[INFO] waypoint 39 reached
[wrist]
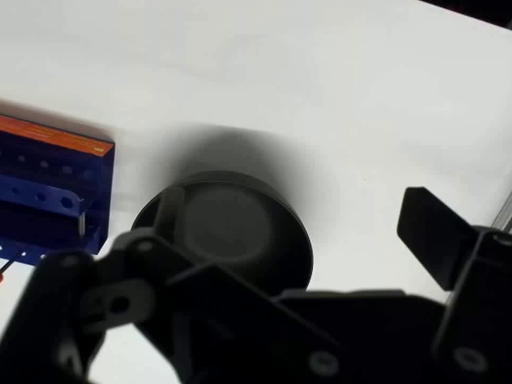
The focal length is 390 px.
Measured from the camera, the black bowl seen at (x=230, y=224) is 395 millimeters away.
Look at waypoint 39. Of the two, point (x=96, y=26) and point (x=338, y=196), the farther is point (x=338, y=196).
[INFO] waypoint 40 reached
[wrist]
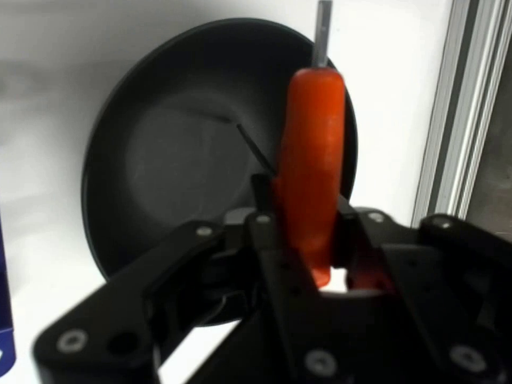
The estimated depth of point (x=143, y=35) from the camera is 217 millimeters.
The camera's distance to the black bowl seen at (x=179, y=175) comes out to 250 millimeters.
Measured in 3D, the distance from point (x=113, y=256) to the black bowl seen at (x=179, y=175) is 68 millimeters.
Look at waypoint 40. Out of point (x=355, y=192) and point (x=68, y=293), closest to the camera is point (x=68, y=293).
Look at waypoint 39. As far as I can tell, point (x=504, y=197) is 363 millimeters from the camera.
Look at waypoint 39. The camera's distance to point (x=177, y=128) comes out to 357 millimeters.
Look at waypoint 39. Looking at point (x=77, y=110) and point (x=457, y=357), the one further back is point (x=77, y=110).
